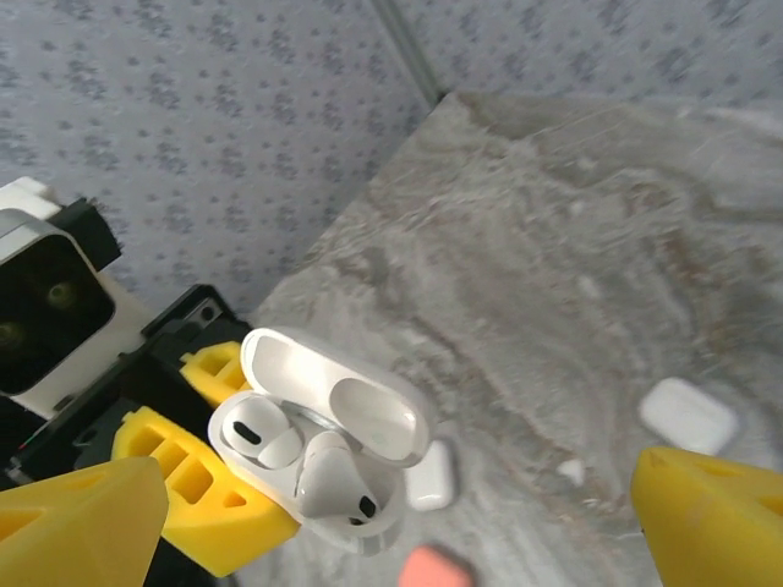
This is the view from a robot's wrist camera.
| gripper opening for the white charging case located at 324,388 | 53 mm |
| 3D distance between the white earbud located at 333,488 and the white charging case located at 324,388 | 25 mm |
